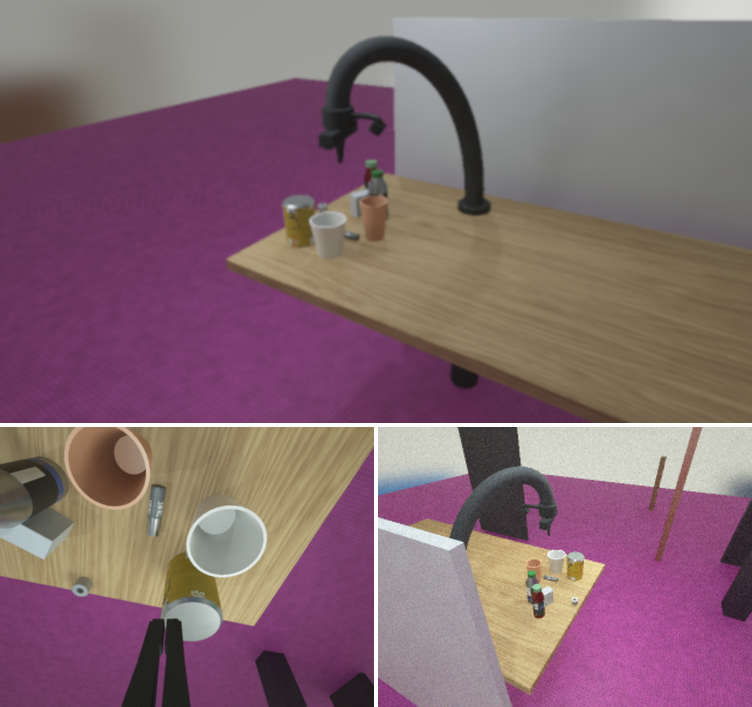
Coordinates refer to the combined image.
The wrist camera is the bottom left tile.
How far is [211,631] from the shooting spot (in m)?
0.260

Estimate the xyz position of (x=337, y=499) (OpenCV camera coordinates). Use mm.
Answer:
(199, -89, 283)

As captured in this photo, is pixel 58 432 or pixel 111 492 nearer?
pixel 111 492

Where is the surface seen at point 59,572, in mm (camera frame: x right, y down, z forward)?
(-204, 8, 342)

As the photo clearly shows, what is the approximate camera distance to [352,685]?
1.636 m

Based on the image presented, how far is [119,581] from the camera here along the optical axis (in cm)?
35.3

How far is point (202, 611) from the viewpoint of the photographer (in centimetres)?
24.1

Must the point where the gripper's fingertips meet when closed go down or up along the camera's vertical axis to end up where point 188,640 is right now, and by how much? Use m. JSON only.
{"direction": "down", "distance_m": 0.063}

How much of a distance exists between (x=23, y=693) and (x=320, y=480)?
7.723ft

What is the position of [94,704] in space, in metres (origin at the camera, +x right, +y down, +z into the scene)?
(-0.787, 1.177, 1.831)

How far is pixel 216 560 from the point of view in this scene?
0.261 meters

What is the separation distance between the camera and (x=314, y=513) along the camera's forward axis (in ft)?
0.962

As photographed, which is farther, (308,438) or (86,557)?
(86,557)

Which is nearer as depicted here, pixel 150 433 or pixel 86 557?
pixel 150 433

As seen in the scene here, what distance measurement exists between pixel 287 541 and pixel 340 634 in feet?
4.661

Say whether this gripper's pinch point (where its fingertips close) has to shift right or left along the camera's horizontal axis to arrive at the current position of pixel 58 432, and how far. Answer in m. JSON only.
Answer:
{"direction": "left", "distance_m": 0.132}

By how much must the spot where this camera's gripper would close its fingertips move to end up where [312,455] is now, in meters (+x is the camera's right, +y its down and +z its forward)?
(0.159, -0.162, 0.143)

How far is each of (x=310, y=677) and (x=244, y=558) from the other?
185.0 cm

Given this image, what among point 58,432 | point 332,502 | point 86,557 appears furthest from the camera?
point 86,557

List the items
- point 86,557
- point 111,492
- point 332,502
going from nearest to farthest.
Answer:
point 111,492 < point 332,502 < point 86,557

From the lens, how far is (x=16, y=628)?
51.14 inches

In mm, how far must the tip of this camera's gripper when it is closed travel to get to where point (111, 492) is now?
154

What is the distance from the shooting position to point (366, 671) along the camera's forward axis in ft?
5.244

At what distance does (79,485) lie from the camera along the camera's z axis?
7.05 inches

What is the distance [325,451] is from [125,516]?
260 mm

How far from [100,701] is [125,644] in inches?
32.30

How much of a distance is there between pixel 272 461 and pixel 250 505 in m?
0.057
